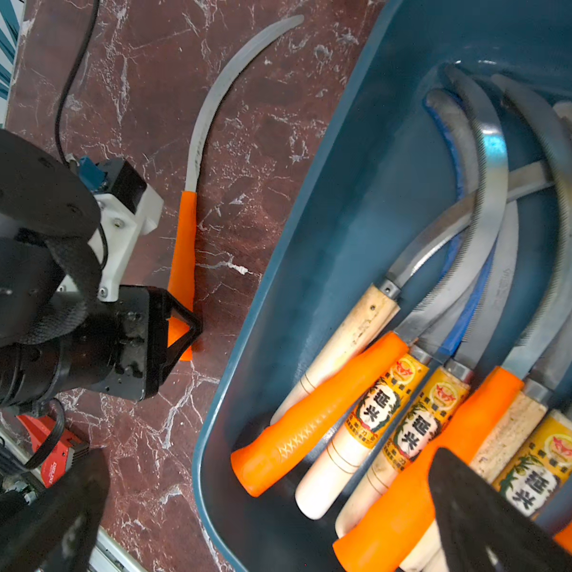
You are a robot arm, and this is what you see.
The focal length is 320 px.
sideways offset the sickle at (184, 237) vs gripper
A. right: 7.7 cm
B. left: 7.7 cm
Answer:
B
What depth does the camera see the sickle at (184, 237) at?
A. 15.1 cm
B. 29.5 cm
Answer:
B
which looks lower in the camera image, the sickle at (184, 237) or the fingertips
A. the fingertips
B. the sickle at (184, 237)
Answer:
A
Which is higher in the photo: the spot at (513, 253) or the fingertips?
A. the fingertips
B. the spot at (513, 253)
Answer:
B
